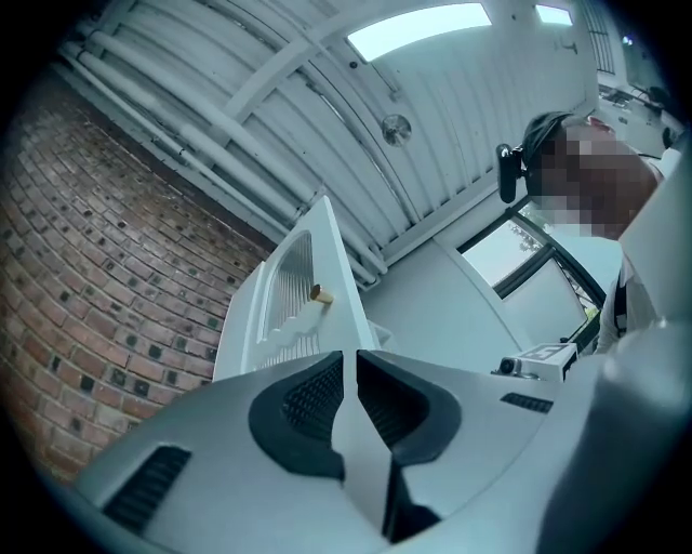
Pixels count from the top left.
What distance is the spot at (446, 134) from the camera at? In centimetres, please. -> 107.9 cm
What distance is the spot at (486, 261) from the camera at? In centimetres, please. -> 147.0 cm
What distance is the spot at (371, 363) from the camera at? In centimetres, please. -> 9.0 cm
